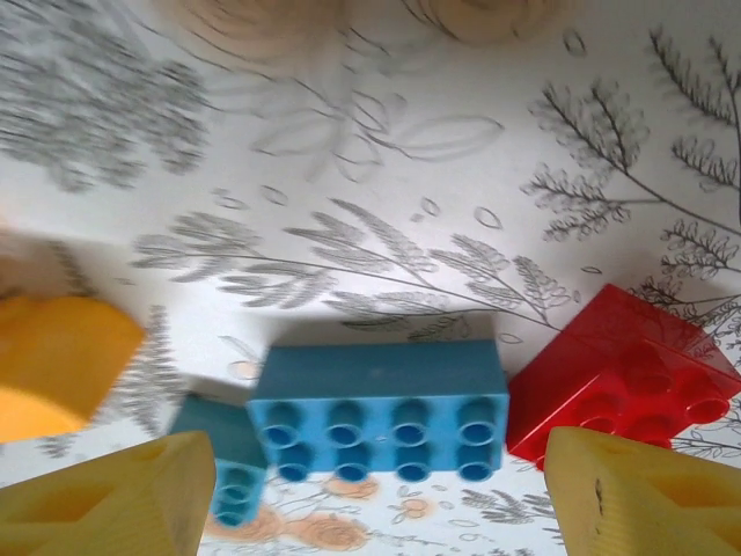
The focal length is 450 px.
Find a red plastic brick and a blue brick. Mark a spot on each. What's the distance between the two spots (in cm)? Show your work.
Red plastic brick: at (631, 371), depth ≈ 9.8 cm
Blue brick: at (412, 410), depth ≈ 10.7 cm
Gap in the image plane ≈ 4.8 cm
Depth gap = 10.7 - 9.8 = 0.9 cm
Total distance = sqrt(gap in the image plane^2 + depth gap^2) = sqrt(4.8^2 + 0.9^2) = 4.9 cm
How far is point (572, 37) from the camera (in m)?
0.080
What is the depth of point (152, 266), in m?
0.113
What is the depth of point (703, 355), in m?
0.102
